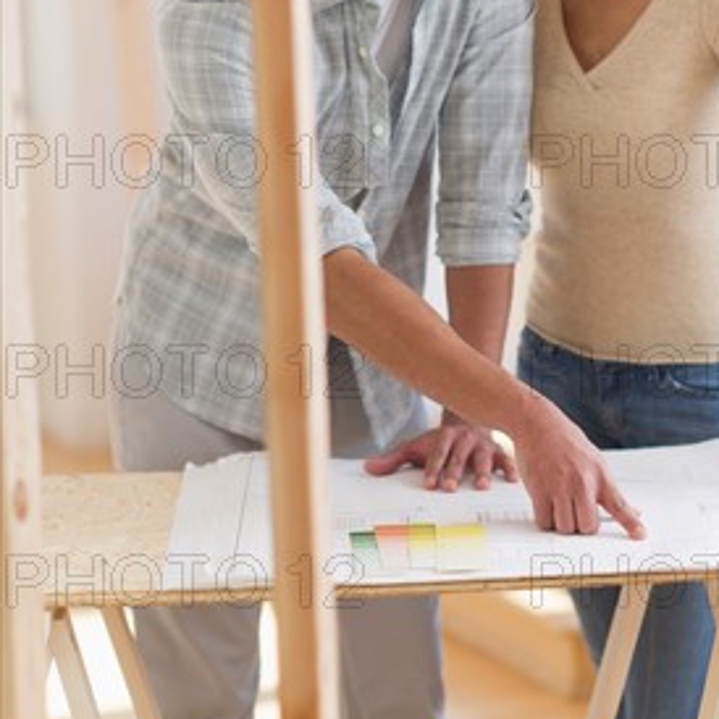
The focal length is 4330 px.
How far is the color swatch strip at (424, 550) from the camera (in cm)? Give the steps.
Opposite edges: (349, 547), (484, 545)
True span: about 14.0 cm
Span in pixels = sqrt((484 - 349)^2 + (547 - 545)^2) = 135 px
Distance from the camera = focal length * true span / span in pixels = 4330 * 14.0 / 135 = 449.0 cm
